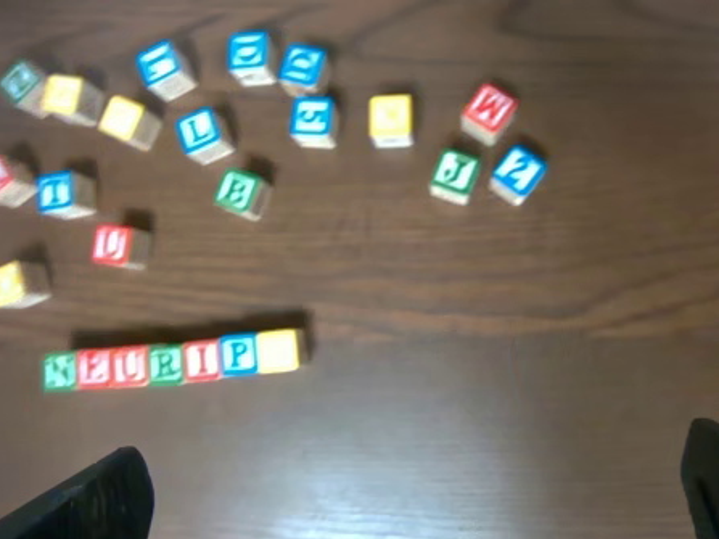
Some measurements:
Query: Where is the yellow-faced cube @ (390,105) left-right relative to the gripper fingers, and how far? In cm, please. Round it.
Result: Should be 1 centimeter to the left.
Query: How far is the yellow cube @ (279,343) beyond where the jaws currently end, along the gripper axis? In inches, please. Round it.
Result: Around 11 inches to go.
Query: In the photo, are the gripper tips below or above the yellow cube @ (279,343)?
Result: The gripper tips appear below the yellow cube @ (279,343) in the photo.
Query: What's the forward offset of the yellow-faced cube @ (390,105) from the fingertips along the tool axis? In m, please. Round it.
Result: 0.35 meters more.
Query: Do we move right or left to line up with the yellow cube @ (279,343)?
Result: Pretty sure it's left.
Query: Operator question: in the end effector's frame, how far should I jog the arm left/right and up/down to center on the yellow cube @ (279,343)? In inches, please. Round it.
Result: Go 4 inches to the left and 5 inches down.
